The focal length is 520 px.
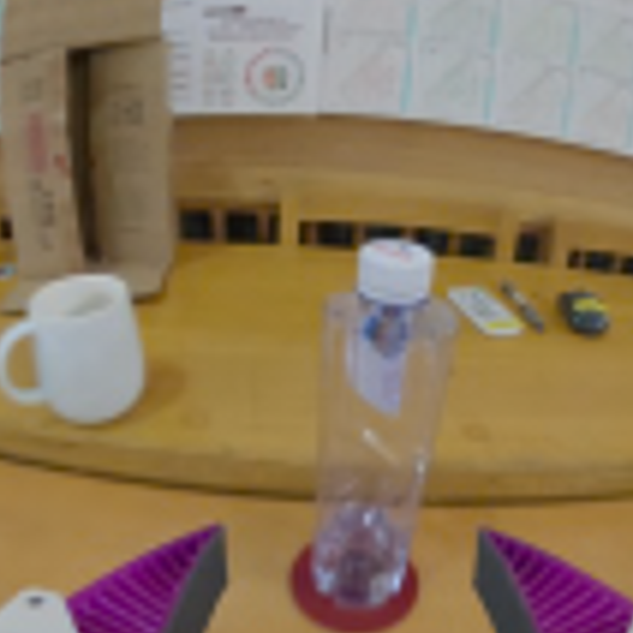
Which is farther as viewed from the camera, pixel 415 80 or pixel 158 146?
pixel 415 80

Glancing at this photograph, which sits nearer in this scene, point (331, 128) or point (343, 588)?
point (343, 588)

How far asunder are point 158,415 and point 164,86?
1.325ft

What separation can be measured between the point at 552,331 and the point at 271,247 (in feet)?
1.346

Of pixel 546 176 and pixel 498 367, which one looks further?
pixel 546 176

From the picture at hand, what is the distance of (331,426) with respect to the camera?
25.1 cm

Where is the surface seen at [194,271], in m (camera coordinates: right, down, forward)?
(-0.163, -0.060, 0.679)

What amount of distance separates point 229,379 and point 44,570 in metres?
0.233

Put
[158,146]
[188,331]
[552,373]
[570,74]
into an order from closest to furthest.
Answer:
[552,373] < [188,331] < [158,146] < [570,74]

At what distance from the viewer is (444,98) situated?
0.693m

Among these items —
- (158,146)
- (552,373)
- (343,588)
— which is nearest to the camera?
(343,588)

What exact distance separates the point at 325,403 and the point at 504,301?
450 mm

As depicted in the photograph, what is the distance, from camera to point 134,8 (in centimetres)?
50.7

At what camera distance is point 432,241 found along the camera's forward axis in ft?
2.674

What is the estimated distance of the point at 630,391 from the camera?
45.7 cm

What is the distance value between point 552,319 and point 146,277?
1.652ft

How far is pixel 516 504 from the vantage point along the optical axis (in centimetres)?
38.9

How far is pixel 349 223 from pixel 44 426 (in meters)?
0.557

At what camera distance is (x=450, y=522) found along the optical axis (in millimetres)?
377

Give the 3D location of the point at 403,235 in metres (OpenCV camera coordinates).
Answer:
(0.136, -0.129, 0.818)

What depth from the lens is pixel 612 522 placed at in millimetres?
365

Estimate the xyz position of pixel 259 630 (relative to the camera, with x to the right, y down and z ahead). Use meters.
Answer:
(-0.040, 0.201, 0.292)

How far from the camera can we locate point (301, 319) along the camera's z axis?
1.856ft
